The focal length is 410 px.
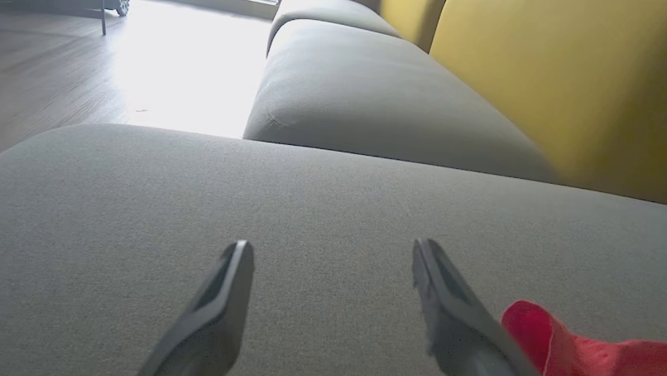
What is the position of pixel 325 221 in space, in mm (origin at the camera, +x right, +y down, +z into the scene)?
(-7, 29, 343)

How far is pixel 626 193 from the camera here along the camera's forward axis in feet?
2.318

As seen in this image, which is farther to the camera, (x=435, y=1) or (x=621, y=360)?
(x=435, y=1)

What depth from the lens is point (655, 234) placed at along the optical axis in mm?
444

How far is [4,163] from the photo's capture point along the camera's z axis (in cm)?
37.1

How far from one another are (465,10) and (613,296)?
1187 millimetres

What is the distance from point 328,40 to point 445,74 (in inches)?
12.91

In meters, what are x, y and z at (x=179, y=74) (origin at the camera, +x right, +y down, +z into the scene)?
(-0.663, -0.488, 1.723)

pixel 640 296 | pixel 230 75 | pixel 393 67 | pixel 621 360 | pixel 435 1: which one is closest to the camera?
pixel 621 360

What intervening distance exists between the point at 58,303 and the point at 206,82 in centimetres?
159.3

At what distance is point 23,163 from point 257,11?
303.1 cm

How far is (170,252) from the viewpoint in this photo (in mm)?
284

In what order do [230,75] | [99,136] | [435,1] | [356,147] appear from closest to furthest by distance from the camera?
[99,136]
[356,147]
[435,1]
[230,75]

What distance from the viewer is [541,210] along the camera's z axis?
437 millimetres

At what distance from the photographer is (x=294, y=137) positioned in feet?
2.146

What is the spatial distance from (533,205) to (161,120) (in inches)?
47.04

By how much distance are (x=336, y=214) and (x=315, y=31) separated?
38.88 inches

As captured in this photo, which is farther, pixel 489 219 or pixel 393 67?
pixel 393 67

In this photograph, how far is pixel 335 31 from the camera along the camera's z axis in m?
1.260

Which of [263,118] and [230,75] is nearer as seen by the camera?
[263,118]

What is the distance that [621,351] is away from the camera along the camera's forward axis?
225mm

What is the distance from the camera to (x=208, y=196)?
0.352 metres

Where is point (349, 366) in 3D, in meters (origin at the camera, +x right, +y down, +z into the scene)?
(0.009, 0.102, 0.231)
